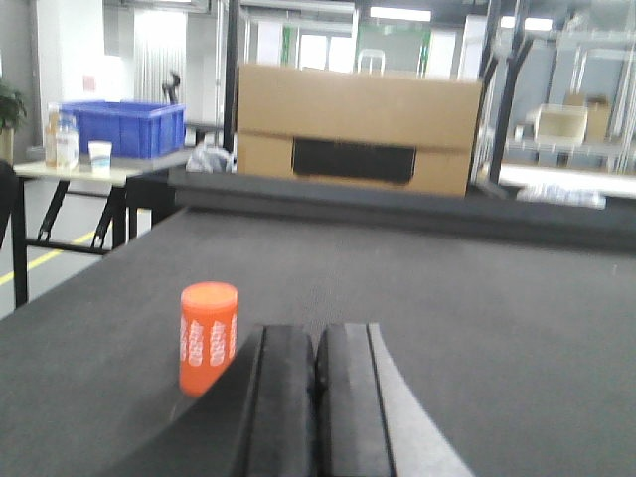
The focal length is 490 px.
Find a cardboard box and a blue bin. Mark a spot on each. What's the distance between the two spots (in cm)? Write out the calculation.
Cardboard box: at (358, 127), depth ≈ 92.5 cm
Blue bin: at (123, 127), depth ≈ 150.9 cm
Difference in the image plane ≈ 66.6 cm
Depth difference = 150.9 - 92.5 = 58.4 cm
Distance = sqrt(difference in the image plane^2 + depth difference^2) = sqrt(66.6^2 + 58.4^2) = 88.6 cm
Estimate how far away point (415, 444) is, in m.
0.074
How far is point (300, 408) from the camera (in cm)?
8.3
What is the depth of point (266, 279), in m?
0.634
